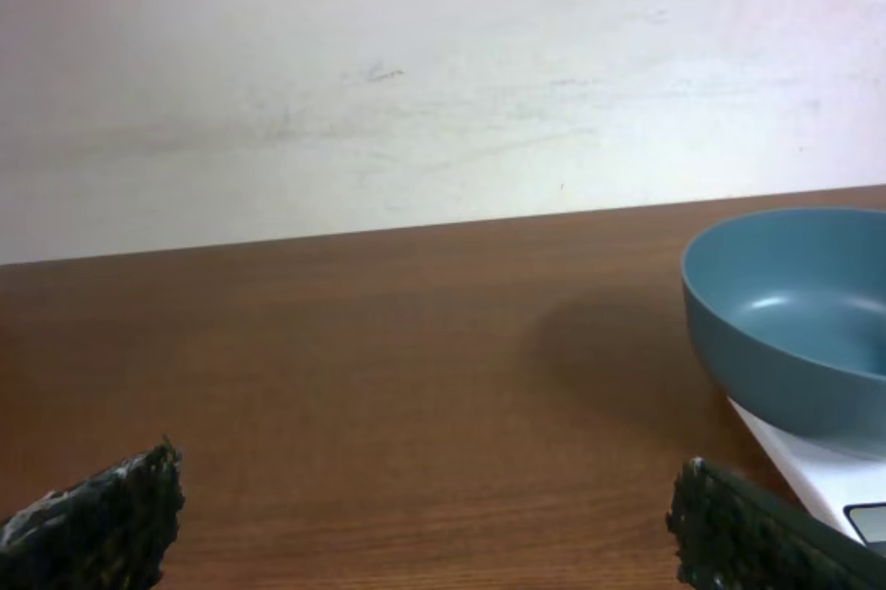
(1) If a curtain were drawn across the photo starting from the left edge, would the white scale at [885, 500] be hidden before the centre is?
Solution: no
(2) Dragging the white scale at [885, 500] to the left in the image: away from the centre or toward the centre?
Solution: toward the centre
